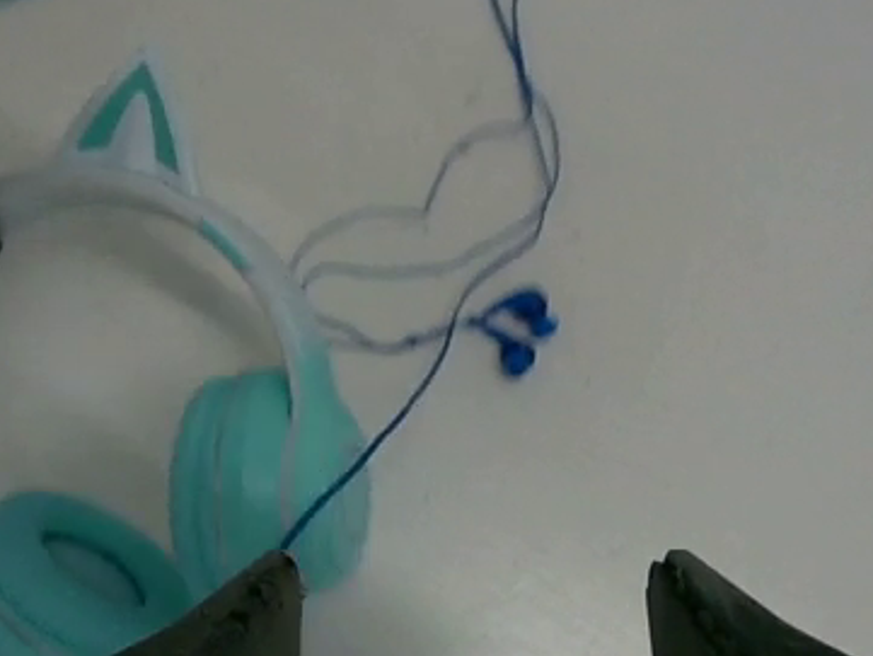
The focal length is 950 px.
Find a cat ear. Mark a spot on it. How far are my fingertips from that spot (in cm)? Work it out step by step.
Where the fingertips would meet: at (473, 570), depth ≈ 14.9 cm
Cat ear: at (126, 124), depth ≈ 32.0 cm
Forward = object depth - fingertip depth = 32.0 - 14.9 = 17.1 cm
Right of the fingertips ≈ -11.9 cm
Down from the fingertips ≈ -12.3 cm
Total distance = sqrt(forward^2 + right^2 + down^2) = sqrt(17.1^2 + (-11.9)^2 + (-12.3)^2) = 24.2 cm
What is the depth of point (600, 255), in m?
0.460
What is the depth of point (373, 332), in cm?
44.4
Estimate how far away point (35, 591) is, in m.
0.313
